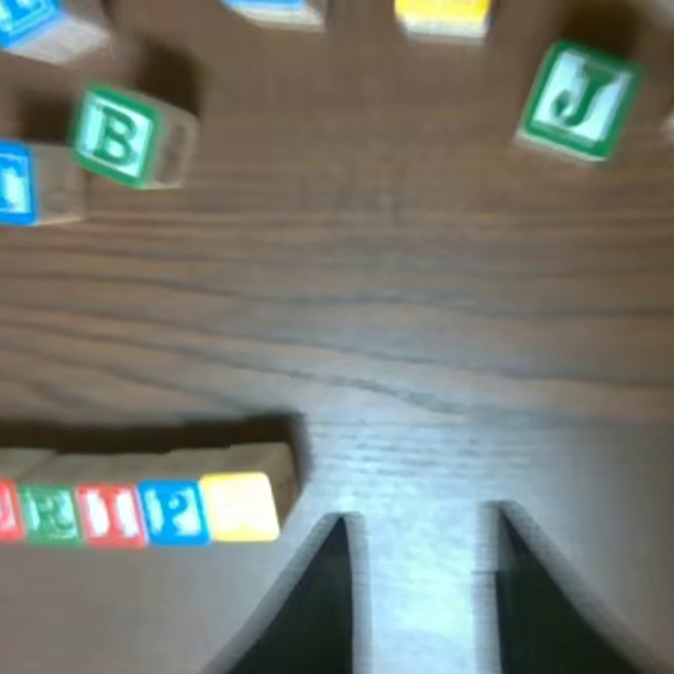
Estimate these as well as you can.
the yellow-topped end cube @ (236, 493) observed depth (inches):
9.9
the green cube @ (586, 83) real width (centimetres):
3.1
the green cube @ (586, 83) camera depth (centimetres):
19.2
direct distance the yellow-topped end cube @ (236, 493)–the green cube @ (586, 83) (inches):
8.0
